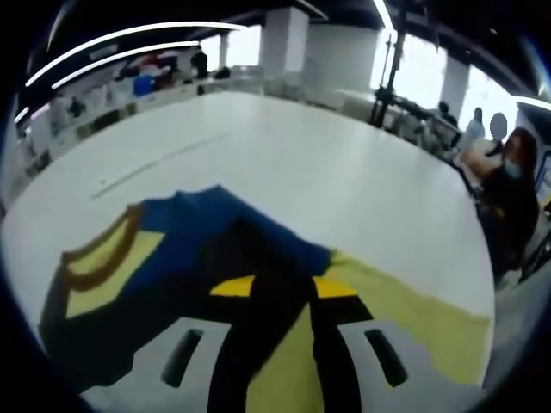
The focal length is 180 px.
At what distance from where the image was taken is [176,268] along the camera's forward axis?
12.2 centimetres

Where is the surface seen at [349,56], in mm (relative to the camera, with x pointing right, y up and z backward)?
(1677, 3570, -3191)

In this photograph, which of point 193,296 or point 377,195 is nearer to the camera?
point 193,296

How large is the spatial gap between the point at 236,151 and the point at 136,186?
16.9cm

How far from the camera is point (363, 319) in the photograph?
0.199 feet

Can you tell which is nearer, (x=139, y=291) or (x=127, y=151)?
(x=139, y=291)

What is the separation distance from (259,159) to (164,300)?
0.736ft

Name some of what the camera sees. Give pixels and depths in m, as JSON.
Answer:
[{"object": "yellow-green template mat", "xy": [414, 318], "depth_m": 0.100}, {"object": "blue garment", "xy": [230, 221], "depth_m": 0.164}]

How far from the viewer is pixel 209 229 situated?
6.08 inches

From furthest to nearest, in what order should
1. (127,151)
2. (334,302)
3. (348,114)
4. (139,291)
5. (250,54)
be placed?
(250,54), (348,114), (127,151), (139,291), (334,302)

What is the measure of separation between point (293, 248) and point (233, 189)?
106mm

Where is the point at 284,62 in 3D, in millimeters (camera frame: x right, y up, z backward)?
(67, 3037, -3137)

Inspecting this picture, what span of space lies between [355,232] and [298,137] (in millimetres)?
249

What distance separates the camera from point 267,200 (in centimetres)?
20.0

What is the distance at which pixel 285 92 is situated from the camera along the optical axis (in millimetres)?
2926

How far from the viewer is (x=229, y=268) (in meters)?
0.129

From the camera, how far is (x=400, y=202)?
22.3cm

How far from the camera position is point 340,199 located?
21.4cm
